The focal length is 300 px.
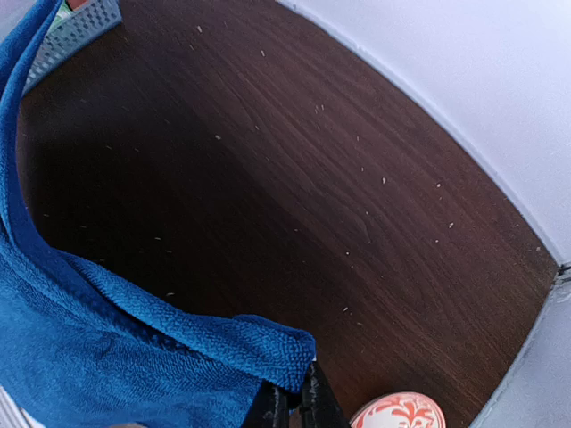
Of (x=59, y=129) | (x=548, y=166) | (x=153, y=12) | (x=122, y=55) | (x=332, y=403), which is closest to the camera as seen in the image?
(x=332, y=403)

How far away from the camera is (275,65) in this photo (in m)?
0.439

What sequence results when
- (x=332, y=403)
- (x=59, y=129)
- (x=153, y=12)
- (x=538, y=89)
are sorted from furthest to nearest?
(x=153, y=12), (x=59, y=129), (x=538, y=89), (x=332, y=403)

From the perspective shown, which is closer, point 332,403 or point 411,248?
point 332,403

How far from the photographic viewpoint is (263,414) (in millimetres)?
61

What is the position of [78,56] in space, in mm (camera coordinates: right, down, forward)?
(-404, -297, 425)

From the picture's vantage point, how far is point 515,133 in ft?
1.178

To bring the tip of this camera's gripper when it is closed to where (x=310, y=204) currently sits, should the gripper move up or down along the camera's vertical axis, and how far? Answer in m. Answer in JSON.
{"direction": "up", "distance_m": 0.064}

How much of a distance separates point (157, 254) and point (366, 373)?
0.896 feet

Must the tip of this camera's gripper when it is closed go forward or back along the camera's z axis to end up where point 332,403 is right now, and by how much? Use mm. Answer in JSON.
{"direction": "back", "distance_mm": 28}

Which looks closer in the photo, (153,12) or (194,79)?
(194,79)

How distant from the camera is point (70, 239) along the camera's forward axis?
31.7 centimetres

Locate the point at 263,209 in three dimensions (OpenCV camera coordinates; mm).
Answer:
(-31, -3, 355)

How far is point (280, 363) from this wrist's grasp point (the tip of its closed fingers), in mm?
15

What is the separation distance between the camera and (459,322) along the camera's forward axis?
327 mm

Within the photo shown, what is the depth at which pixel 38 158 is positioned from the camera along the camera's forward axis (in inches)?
13.72

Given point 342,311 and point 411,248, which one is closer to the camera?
point 342,311

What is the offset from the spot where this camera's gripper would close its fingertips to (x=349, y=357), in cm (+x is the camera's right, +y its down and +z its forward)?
(6.4, 10.6, 21.3)

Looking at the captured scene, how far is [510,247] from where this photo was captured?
1.221ft

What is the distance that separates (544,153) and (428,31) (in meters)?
0.255

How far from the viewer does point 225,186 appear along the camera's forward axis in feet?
1.183

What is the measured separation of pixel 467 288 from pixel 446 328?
63 millimetres

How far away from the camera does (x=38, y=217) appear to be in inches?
12.59

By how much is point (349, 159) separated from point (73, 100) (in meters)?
0.452

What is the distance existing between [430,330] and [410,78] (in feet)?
1.309

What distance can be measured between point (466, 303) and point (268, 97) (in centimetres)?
39.4

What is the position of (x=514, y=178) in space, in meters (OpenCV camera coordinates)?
(0.372, -0.055, 0.404)
